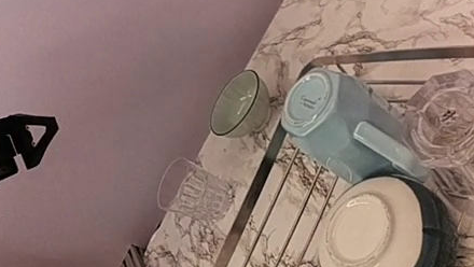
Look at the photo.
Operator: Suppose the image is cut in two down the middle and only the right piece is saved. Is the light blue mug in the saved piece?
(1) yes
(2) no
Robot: (1) yes
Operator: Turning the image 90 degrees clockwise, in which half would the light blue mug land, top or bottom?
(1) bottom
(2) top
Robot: (1) bottom
